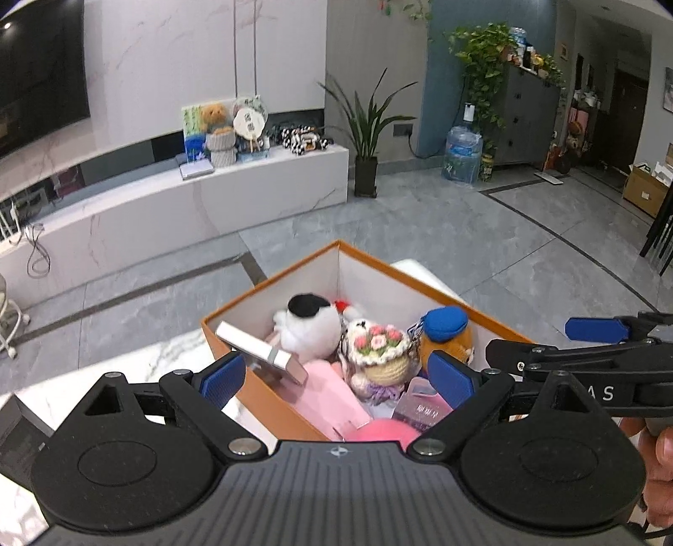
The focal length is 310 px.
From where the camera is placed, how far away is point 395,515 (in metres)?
0.043

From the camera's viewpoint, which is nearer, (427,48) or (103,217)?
(103,217)

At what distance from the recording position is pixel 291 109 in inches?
57.87

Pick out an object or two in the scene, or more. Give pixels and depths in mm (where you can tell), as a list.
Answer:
- blue cap (445, 331): 285 mm
- white TV bench (189, 201): 1219 mm
- water bottle (462, 155)
- orange box (269, 289): 350 mm
- potted plant (366, 139): 1586 mm
- crocheted flower basket (380, 348): 319 mm

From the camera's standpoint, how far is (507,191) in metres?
2.022

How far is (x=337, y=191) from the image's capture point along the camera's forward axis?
5.292 ft

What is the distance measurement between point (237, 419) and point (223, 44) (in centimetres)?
152.3

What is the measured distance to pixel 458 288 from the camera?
1159 mm

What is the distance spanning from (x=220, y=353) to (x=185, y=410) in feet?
0.760

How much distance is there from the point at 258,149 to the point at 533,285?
4.598 ft

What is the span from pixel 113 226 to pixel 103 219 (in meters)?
0.059

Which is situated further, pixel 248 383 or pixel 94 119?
pixel 94 119

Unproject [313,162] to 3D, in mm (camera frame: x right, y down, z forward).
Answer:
(-119, -572, 1436)

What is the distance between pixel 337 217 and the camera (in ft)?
5.107

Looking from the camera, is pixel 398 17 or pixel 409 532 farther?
pixel 398 17

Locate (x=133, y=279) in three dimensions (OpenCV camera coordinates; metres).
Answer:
(-0.871, -0.004, 1.136)

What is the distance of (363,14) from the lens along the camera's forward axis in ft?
4.232

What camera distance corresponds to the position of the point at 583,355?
4.20 inches
